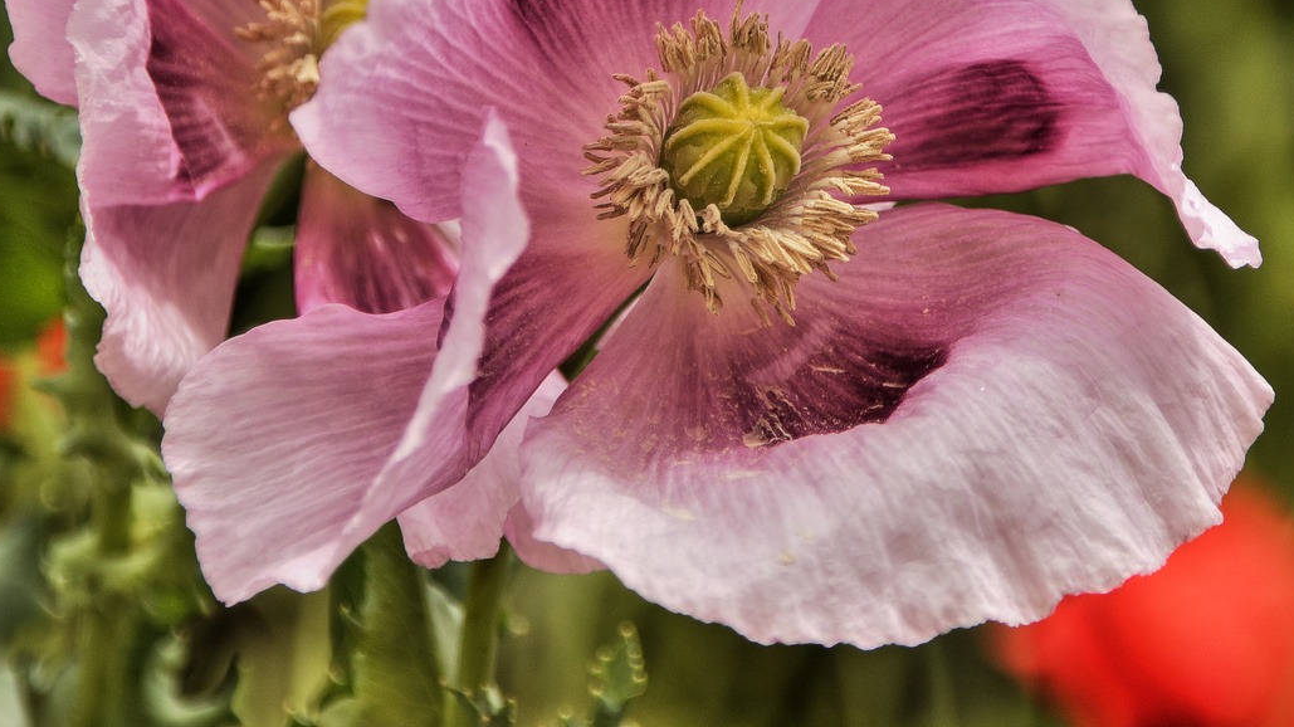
Less than 590 mm from the camera: is that where the flower center at column 741, row 161 is?
yes
Give the depth of the yellow-green stigma disc at column 735, row 149 relative to the camera. A rough figure will do.
about 280 mm
In this picture, how far from the camera is point column 1175, row 502? A rough figure will do.
about 244 mm
Estimate how far from the lens point column 1118, row 410 is. A rough figure will do.
about 248 mm
What's the depth of point column 786, row 395 in this frame? A rough figure will do.
about 273 mm
Any idea how far point column 1014, row 258 is from the flower center at column 741, row 161? A rough figure will do.
about 28 mm
what depth is point column 1014, row 258 at
A rough figure will do.
about 269 mm
